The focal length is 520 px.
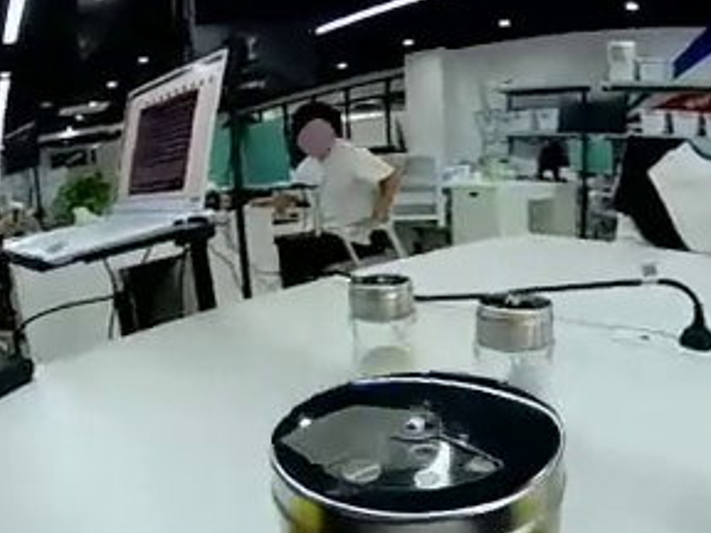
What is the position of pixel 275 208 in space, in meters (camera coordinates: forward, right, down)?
(2.512, -0.392, -0.286)

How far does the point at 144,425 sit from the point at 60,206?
3165 millimetres

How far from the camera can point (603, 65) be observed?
4.871m

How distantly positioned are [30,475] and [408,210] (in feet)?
11.607

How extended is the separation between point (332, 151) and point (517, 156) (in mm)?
3949

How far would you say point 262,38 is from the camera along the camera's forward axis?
204.6cm

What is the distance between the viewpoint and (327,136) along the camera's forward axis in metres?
2.495

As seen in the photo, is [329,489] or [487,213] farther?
[487,213]

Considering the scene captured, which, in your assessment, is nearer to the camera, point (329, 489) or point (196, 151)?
point (329, 489)

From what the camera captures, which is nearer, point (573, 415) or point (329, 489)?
point (329, 489)

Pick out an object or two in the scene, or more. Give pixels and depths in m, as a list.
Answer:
- white tabletop [137,470]: 0.293 m

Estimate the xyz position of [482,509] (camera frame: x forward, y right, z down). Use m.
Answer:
(0.066, 0.018, 0.034)

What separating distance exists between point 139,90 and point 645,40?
5.419 meters

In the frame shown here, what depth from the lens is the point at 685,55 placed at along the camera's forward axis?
422.9 cm

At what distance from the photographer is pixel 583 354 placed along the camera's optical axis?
1.395ft

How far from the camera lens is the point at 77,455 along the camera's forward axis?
0.311m

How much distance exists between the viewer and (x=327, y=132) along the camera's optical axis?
2495mm

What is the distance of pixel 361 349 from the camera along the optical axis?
0.349 meters
